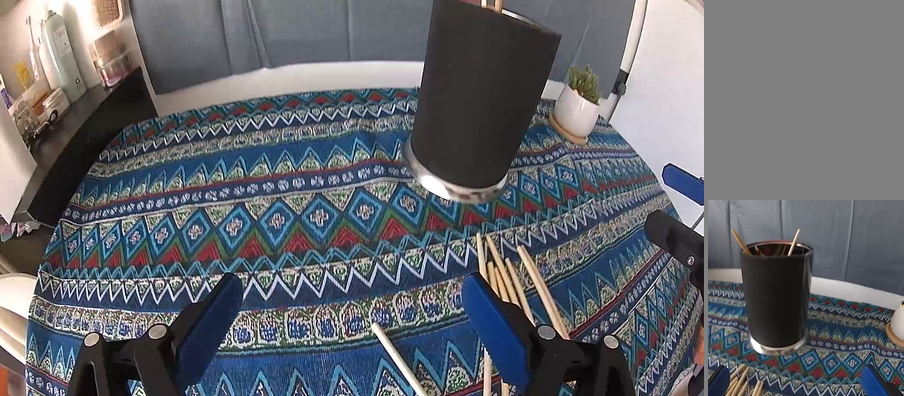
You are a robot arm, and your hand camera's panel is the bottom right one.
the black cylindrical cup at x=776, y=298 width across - 95 millimetres
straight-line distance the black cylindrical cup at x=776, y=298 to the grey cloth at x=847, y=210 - 343 millimetres
